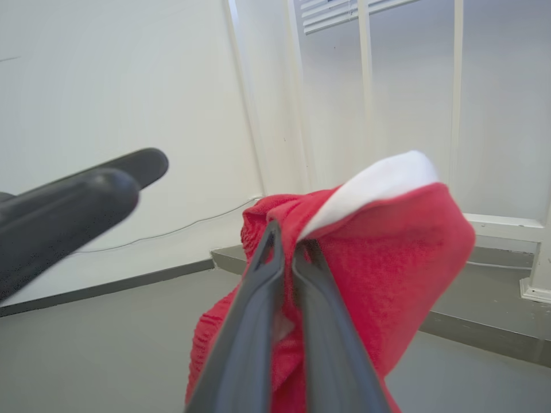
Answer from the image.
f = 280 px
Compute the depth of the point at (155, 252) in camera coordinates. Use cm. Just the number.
108.5
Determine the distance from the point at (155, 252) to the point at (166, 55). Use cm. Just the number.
69.4
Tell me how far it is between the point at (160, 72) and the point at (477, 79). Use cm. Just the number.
91.0
